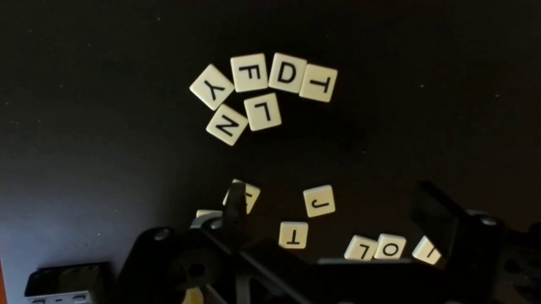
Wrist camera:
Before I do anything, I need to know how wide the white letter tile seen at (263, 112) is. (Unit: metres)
0.019 m
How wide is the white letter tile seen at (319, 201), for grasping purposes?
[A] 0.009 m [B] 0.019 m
B
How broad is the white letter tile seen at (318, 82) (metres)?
0.019 m
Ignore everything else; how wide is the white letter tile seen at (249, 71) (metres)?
0.019 m
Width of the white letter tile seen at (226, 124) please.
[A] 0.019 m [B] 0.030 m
A
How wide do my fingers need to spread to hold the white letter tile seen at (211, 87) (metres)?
0.019 m
